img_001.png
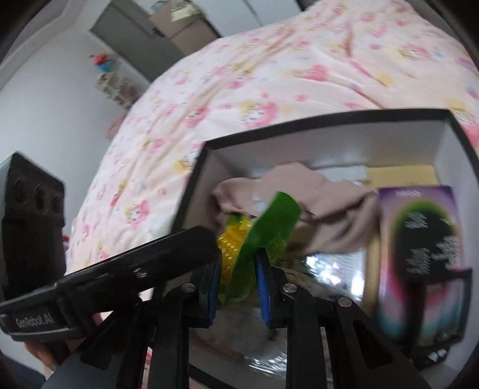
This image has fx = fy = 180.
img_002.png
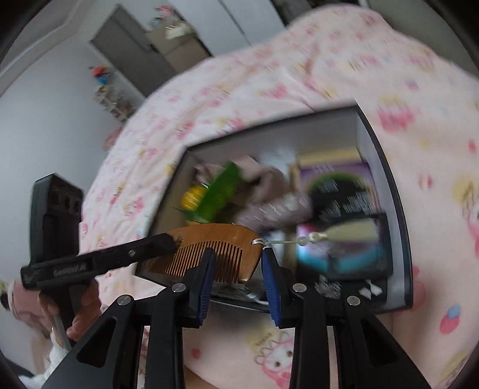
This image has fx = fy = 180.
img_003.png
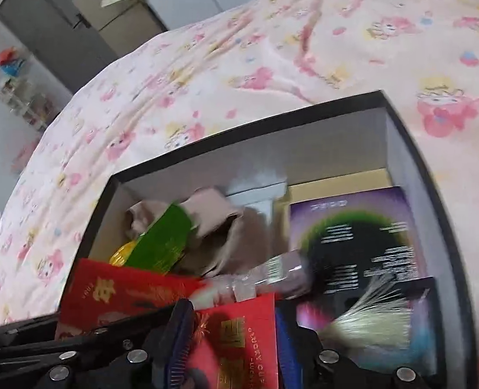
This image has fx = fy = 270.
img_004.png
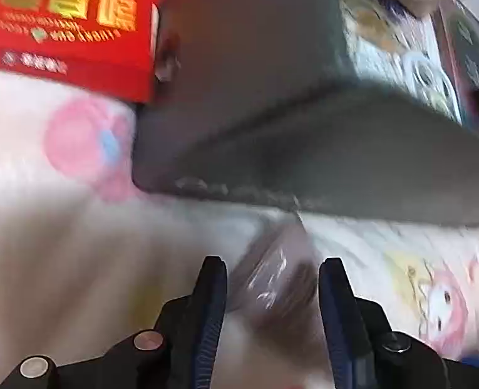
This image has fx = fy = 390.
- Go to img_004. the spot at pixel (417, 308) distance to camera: 8.3 inches.
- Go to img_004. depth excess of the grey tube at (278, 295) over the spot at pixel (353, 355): 2.8 inches.
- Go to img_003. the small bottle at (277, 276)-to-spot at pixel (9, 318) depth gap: 8.5 inches.
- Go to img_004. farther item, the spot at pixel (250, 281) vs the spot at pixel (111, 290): The spot at pixel (250, 281).
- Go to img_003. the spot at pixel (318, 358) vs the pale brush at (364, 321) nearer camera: The spot at pixel (318, 358).
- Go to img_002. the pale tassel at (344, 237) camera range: 6.4 inches.
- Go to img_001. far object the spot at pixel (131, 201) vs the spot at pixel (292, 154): The spot at pixel (131, 201).
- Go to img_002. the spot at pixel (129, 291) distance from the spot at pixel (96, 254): 11.7 inches.
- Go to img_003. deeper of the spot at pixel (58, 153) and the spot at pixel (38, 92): The spot at pixel (38, 92).
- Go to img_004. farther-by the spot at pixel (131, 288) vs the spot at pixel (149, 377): 2.2 inches.
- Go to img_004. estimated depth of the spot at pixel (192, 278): 5.7 inches.
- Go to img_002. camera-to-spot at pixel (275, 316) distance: 2.7 inches.
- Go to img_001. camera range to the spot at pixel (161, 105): 26.7 inches.
